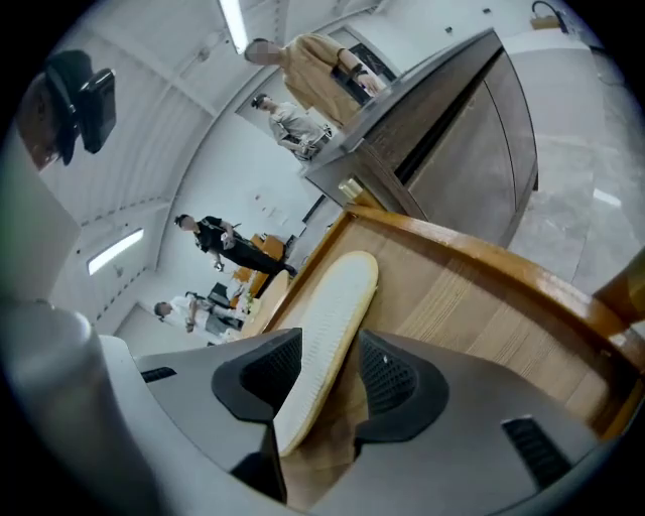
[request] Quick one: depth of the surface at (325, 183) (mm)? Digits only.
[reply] 392
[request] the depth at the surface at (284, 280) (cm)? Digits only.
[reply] 100.7
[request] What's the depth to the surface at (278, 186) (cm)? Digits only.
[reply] 267.8
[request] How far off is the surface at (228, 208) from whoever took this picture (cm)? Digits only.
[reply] 258.0
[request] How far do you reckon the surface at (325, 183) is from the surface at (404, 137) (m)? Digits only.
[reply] 0.283
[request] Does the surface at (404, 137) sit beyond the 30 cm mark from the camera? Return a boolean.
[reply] False
